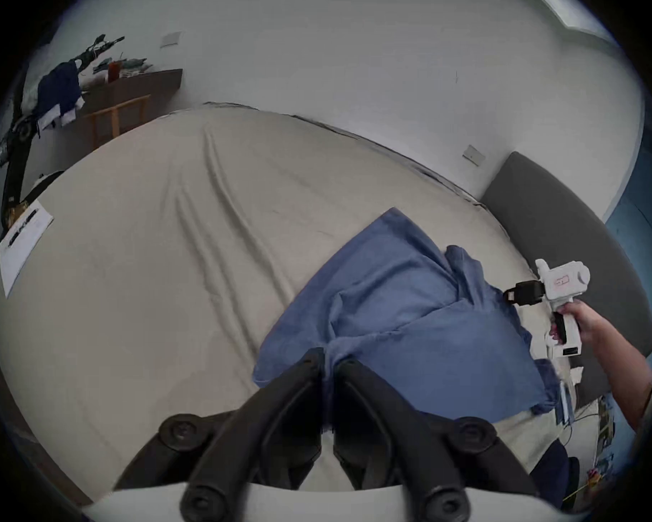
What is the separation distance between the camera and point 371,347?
20.5 cm

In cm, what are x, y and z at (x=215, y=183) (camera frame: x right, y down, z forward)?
(-21.6, -15.1, 34.3)

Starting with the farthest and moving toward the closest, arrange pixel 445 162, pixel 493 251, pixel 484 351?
pixel 445 162 > pixel 493 251 > pixel 484 351

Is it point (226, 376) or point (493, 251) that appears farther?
point (493, 251)

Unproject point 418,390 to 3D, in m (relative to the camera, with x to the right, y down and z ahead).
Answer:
(0.107, 0.150, 0.188)

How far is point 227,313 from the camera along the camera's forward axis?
20.0 cm

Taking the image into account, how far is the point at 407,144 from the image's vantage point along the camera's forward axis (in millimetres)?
1068

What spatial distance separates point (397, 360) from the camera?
8.05 inches

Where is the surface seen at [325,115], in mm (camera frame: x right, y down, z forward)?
(-4, -850, 997)

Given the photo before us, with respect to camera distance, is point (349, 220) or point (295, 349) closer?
point (295, 349)

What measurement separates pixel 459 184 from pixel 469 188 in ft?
0.313

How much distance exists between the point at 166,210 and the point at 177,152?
0.271 metres

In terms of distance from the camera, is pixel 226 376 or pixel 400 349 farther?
pixel 400 349

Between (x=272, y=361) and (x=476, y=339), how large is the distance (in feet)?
1.069

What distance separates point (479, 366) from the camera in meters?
0.239

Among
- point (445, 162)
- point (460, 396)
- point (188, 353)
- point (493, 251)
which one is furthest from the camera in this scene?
point (445, 162)

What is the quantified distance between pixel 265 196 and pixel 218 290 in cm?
21.6

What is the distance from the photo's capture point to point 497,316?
0.327 metres

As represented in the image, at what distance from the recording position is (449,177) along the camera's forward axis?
1175 millimetres

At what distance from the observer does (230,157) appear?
0.431 m

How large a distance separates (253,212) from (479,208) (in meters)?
1.248

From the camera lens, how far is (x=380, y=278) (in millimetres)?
283

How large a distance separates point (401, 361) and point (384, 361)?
0.083 feet
